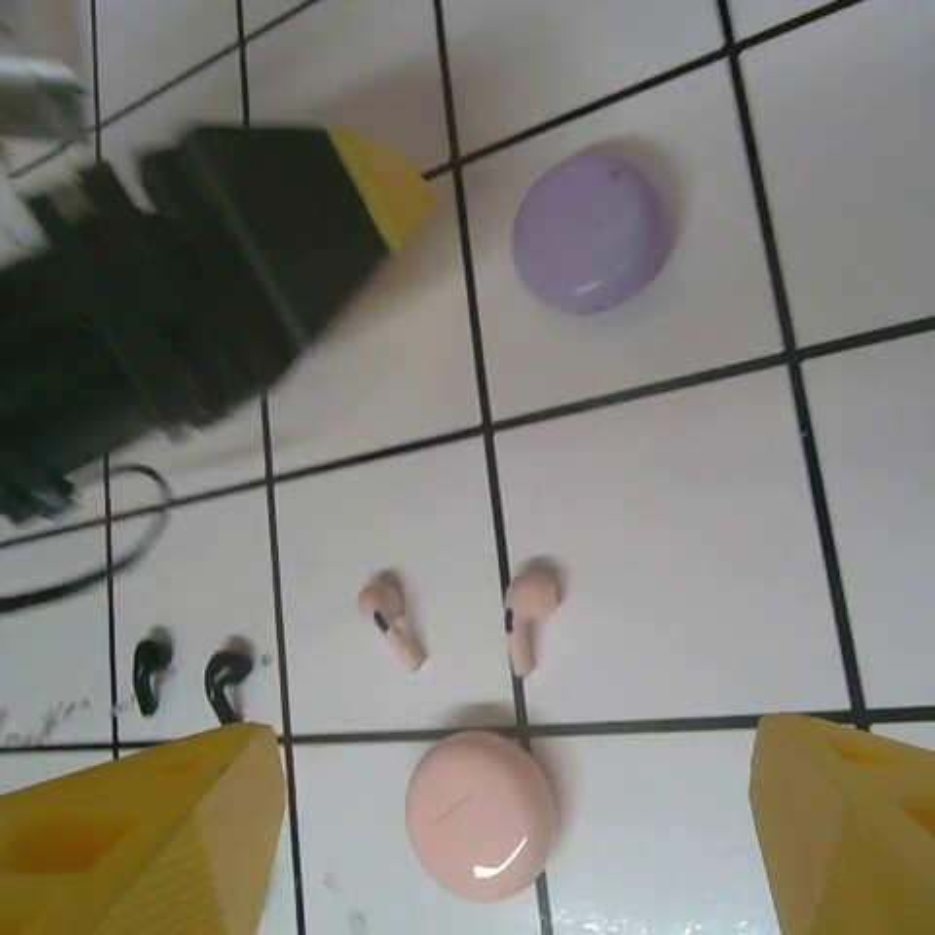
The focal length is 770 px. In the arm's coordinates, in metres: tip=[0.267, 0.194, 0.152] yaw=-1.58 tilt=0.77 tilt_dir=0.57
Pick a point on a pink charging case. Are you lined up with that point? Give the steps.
Pink charging case: at (484, 817)
Going straight down, the gripper lands at: (751, 665)
Error right in the picture ≈ -0.081 m
Error up in the picture ≈ -0.047 m
Picture right, in the arm's axes = (cos(yaw), sin(yaw)) = (cos(-1.58), sin(-1.58)) = (-0.009, -1.000)
Picture up, in the arm's axes = (-sin(yaw), cos(yaw)) = (1.000, -0.009)
Move = error right × picture right + error up × picture up = -0.081 × (-0.009, -1.000) + (-0.047) × (1.000, -0.009) = (-0.046, 0.081) m
New position = tip + move = (0.267, 0.194) + (-0.046, 0.081) = (0.221, 0.275) m
Length of the move = √((-0.046)² + 0.081²) = 0.093 m
Lined up (within 0.02 m)? 0.093 ≥ 0.02, so no
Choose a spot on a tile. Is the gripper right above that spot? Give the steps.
Tile: at (920, 199)
Going straight down, the gripper lands at: (751, 665)
Error right in the picture ≈ 0.054 m
Error up in the picture ≈ 0.125 m
Picture right, in the arm's axes = (cos(yaw), sin(yaw)) = (cos(-1.58), sin(-1.58)) = (-0.009, -1.000)
Picture up, in the arm's axes = (-sin(yaw), cos(yaw)) = (1.000, -0.009)
Move = error right × picture right + error up × picture up = 0.054 × (-0.009, -1.000) + 0.125 × (1.000, -0.009) = (0.125, -0.055) m
New position = tip + move = (0.267, 0.194) + (0.125, -0.055) = (0.392, 0.139) m
Length of the move = √(0.125² + (-0.055)²) = 0.137 m
Lined up (within 0.02 m)? 0.137 ≥ 0.02, so no
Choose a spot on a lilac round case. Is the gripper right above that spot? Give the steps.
Lilac round case: at (591, 238)
Going straight down, the gripper lands at: (751, 665)
Error right in the picture ≈ -0.034 m
Error up in the picture ≈ 0.126 m
Picture right, in the arm's axes = (cos(yaw), sin(yaw)) = (cos(-1.58), sin(-1.58)) = (-0.009, -1.000)
Picture up, in the arm's axes = (-sin(yaw), cos(yaw)) = (1.000, -0.009)
Move = error right × picture right + error up × picture up = -0.034 × (-0.009, -1.000) + 0.126 × (1.000, -0.009) = (0.126, 0.033) m
New position = tip + move = (0.267, 0.194) + (0.126, 0.033) = (0.393, 0.227) m
Length of the move = √(0.126² + 0.033²) = 0.130 m
Lined up (within 0.02 m)? 0.130 ≥ 0.02, so no
